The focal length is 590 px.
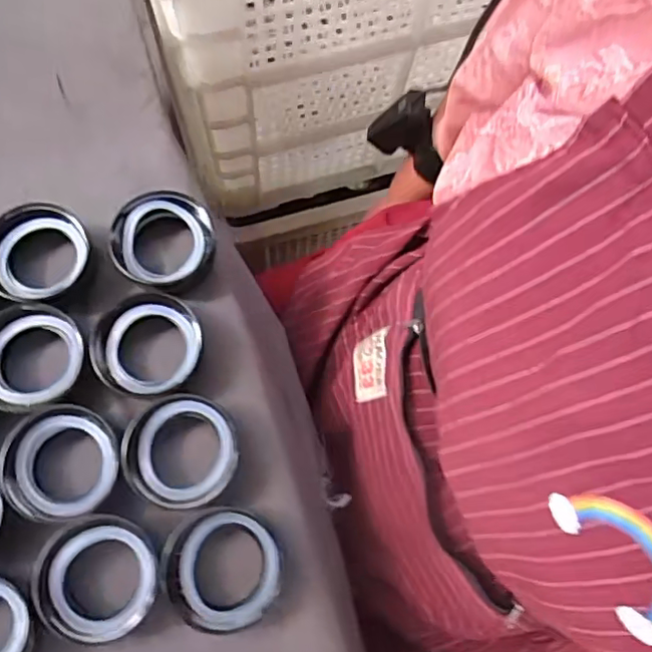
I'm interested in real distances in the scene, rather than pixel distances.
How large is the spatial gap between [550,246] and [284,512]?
23.2 centimetres

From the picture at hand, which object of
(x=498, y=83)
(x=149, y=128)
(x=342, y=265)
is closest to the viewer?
(x=498, y=83)

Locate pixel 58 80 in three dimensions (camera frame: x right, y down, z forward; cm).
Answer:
(-21.2, -19.4, 46.9)

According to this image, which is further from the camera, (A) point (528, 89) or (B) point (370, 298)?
(B) point (370, 298)

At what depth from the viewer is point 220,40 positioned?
0.47 meters

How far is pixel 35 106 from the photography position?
460 mm

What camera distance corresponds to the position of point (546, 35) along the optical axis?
26.8 cm

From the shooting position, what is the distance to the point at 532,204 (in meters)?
0.25

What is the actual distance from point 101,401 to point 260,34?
31.3 cm

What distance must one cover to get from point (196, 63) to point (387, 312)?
0.862 feet

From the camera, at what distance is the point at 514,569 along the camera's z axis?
341 millimetres

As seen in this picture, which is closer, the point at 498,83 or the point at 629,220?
the point at 629,220

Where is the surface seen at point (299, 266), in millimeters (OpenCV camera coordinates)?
(-25, -57, 567)

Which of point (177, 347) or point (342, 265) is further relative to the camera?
point (342, 265)

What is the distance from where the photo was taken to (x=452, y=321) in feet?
0.99

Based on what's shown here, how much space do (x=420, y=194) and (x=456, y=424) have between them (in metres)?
0.33

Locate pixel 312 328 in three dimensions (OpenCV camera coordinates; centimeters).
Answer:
(-1.2, 0.2, 50.8)

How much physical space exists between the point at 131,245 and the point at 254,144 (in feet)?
0.84

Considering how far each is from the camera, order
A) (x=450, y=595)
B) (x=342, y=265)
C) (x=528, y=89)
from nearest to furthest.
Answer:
1. (x=528, y=89)
2. (x=450, y=595)
3. (x=342, y=265)

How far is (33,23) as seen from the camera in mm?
487

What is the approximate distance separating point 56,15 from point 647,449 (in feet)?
1.73

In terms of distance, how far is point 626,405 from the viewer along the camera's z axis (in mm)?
232

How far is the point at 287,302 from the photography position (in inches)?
21.38
